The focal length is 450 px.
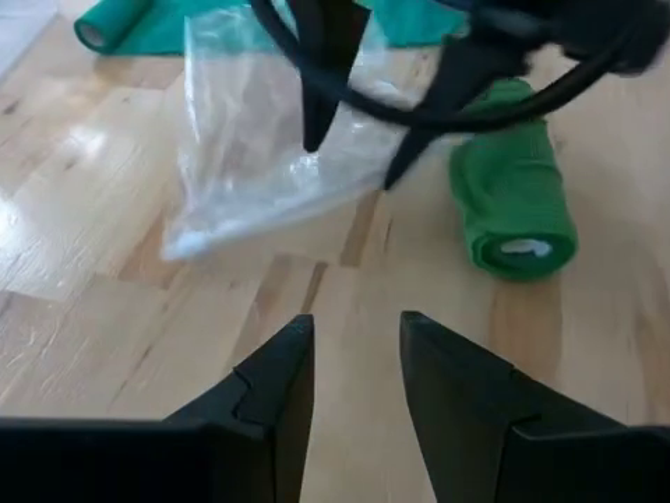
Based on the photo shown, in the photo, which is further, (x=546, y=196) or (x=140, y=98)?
(x=140, y=98)

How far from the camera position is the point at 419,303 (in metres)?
0.20

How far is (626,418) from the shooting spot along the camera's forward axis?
170 mm

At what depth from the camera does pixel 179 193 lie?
25.6 cm

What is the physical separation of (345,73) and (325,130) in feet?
0.10

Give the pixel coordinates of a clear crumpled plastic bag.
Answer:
(265, 147)

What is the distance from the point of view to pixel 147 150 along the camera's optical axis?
283mm

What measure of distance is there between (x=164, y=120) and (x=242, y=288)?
156mm

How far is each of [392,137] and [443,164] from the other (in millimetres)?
37

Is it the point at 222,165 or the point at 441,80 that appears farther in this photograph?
the point at 222,165

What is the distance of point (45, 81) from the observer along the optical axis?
1.134 ft

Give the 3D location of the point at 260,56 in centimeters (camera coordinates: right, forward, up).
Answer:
(-5.8, 34.7, 15.1)

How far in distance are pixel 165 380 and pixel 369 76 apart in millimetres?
243

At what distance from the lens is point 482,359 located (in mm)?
79

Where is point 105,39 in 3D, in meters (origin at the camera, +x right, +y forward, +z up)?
(-0.188, 0.358, 0.173)

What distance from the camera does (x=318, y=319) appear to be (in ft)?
0.66

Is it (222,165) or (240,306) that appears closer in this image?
(240,306)

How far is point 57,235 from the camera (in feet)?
0.79
